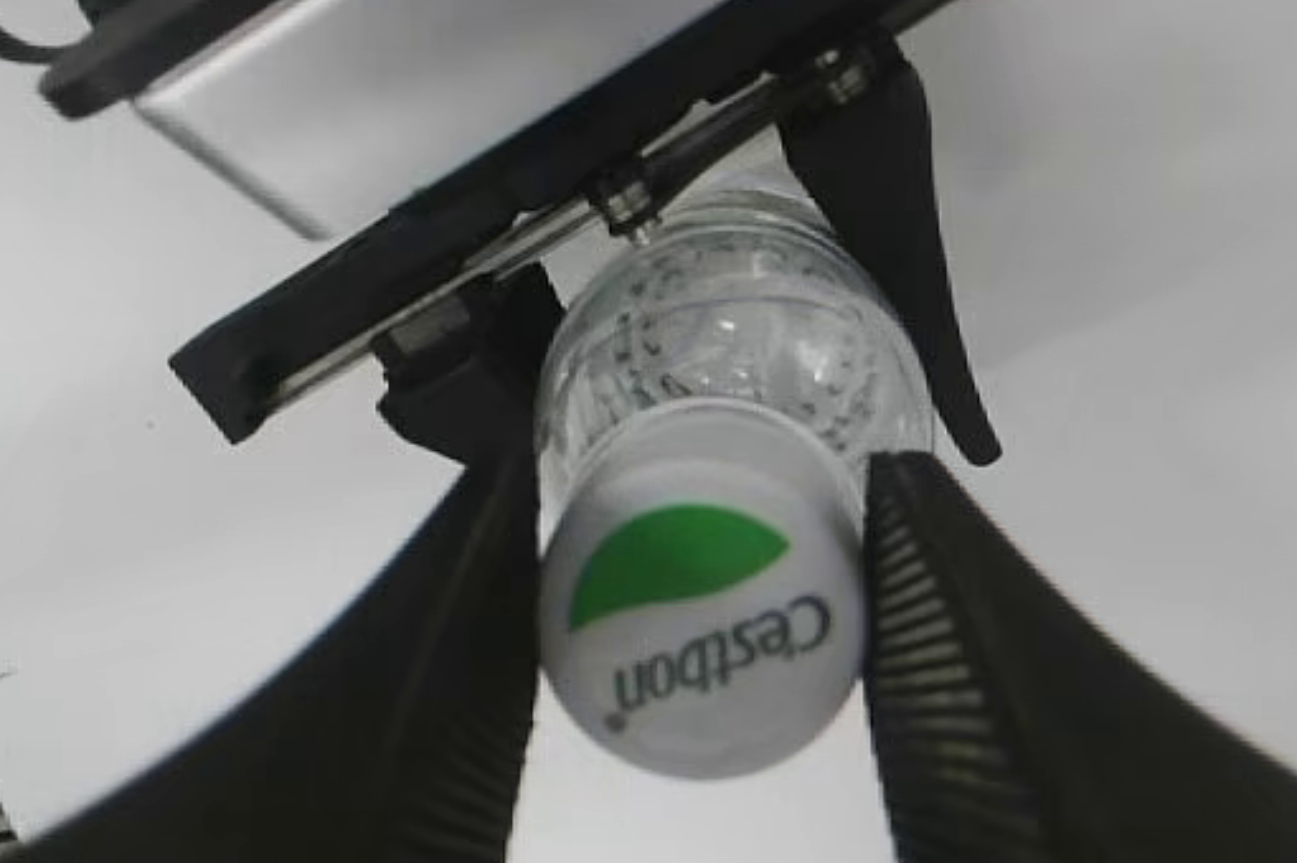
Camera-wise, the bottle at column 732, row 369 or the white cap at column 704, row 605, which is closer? the white cap
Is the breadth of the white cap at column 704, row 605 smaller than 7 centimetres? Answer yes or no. yes
